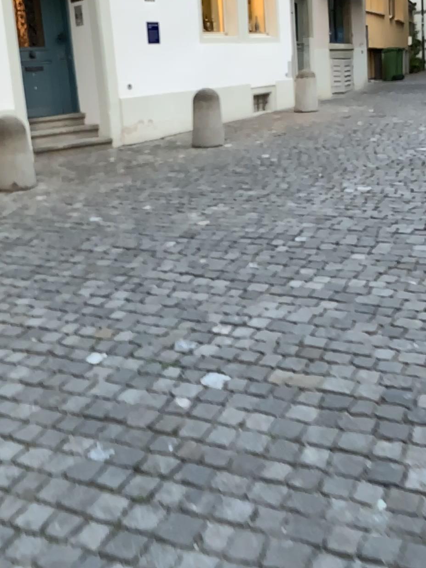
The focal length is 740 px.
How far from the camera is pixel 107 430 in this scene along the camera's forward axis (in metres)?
2.56

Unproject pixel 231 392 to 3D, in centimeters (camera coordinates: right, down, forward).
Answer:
(7, 40, 277)

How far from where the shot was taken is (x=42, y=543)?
2.03 meters

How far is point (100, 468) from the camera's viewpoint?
2354mm

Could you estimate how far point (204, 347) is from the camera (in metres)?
3.16

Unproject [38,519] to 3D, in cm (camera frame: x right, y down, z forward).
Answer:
(-49, 66, 212)

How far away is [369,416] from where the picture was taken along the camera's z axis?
256 centimetres

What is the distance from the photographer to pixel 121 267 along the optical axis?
13.7 feet

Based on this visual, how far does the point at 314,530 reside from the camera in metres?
2.03

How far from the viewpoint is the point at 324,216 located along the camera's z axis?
498 centimetres

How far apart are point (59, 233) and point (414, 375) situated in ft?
9.25

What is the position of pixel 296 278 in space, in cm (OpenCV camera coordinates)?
(44, -3, 390)

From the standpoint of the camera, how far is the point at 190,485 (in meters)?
2.25
